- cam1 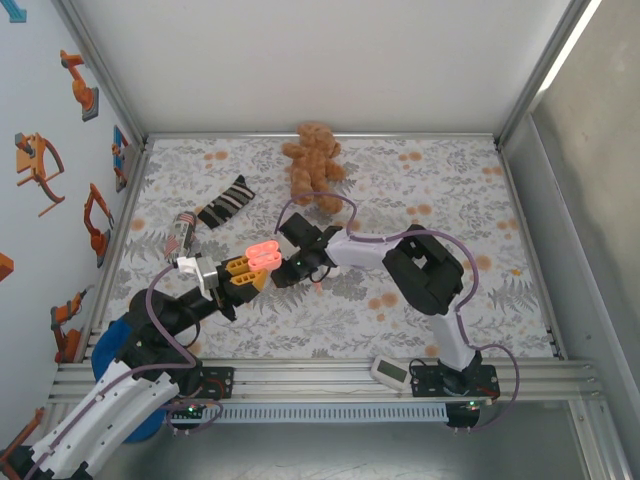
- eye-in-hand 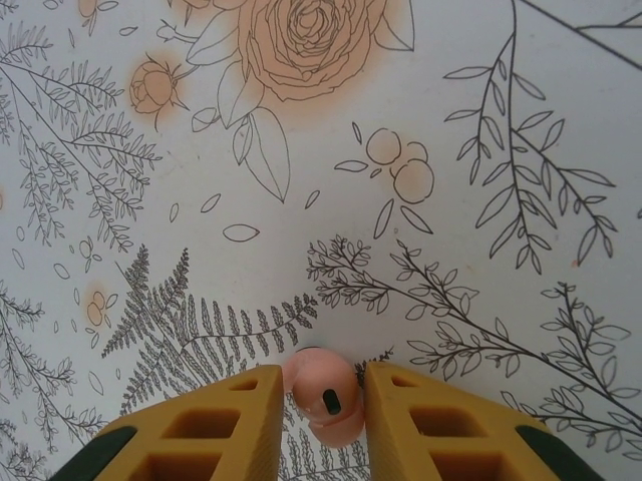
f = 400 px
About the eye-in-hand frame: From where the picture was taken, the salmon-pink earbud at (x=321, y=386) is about 9 cm away.
